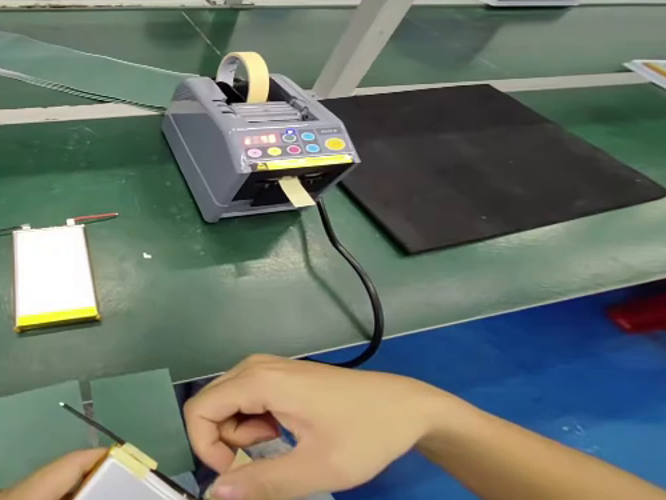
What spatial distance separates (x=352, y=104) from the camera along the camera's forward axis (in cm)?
67.1

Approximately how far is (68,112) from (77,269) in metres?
0.30

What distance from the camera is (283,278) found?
0.43 meters

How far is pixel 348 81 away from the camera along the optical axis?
616mm

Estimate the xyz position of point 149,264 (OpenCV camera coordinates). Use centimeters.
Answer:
(-16.0, 2.4, 36.7)

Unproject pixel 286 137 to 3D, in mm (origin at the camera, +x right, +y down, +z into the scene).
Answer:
(-32, -120, 346)

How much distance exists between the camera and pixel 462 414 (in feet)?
0.90

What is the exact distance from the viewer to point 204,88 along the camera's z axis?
0.36m

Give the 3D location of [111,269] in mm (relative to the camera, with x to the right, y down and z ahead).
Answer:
(-191, 31, 348)

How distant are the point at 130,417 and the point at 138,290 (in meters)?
0.12

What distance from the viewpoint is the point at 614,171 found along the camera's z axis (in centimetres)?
77.2

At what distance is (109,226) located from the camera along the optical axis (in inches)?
14.64

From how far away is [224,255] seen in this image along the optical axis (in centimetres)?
41.1

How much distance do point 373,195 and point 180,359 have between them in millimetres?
316

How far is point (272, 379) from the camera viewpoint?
231 millimetres

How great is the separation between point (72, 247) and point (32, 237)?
39 mm

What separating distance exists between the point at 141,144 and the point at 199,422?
397 mm
